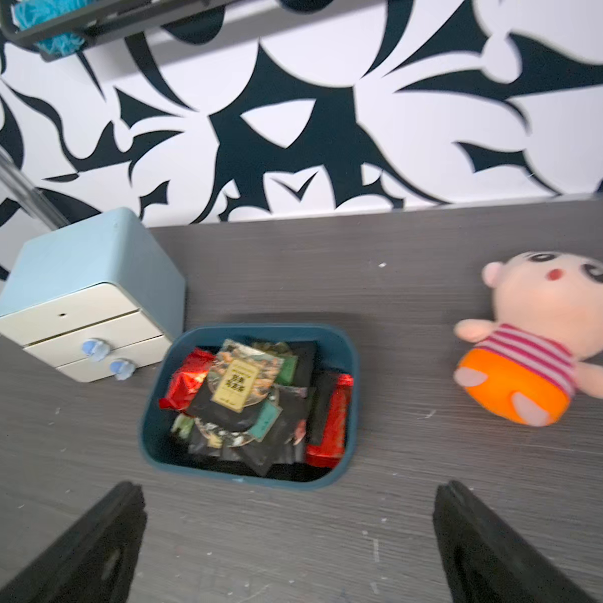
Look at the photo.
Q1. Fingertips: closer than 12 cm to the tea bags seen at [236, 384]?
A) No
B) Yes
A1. A)

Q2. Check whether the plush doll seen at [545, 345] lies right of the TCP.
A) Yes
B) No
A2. A)

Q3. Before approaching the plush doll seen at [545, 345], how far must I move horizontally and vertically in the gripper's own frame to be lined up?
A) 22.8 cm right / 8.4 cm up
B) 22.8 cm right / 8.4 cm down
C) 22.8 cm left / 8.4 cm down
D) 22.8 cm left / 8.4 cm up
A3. B)

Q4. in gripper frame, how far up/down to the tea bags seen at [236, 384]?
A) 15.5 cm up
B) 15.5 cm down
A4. B)

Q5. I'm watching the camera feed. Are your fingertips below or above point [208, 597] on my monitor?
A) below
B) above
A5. B)

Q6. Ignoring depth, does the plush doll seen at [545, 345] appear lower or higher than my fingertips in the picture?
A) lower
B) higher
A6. B)

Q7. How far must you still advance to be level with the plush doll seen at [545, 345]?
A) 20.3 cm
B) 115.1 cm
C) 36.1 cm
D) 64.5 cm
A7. A)

